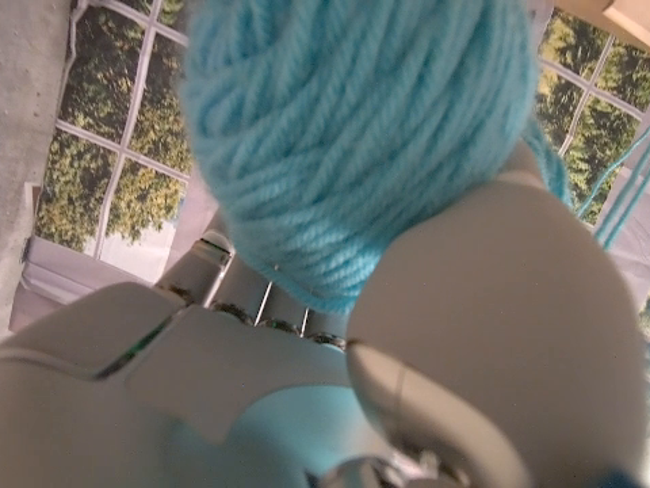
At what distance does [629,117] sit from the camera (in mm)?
561

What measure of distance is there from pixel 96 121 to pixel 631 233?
990 millimetres

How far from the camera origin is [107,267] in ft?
1.840

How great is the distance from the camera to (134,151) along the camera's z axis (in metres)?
0.533

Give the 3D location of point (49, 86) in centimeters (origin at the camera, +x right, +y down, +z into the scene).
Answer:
(-51.1, -26.9, 55.0)

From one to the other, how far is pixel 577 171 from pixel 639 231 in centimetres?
16.6

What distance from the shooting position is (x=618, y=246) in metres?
0.581

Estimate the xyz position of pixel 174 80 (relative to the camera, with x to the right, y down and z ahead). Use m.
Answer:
(-0.262, -0.260, 0.521)

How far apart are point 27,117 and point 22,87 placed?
47mm

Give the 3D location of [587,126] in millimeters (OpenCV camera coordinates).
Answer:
(465, -192, 557)

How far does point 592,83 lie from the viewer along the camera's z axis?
54.9 centimetres

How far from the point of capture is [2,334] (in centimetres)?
59.4

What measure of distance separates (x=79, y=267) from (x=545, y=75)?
2.964 ft

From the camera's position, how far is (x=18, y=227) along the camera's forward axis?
1.822ft

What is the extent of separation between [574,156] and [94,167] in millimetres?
864

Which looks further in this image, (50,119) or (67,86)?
(50,119)

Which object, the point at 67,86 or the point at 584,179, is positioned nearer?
the point at 67,86

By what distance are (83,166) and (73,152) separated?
2.5 centimetres

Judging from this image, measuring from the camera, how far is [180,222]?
552mm

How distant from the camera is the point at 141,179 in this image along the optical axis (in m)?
0.537

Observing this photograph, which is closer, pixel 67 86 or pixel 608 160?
pixel 67 86
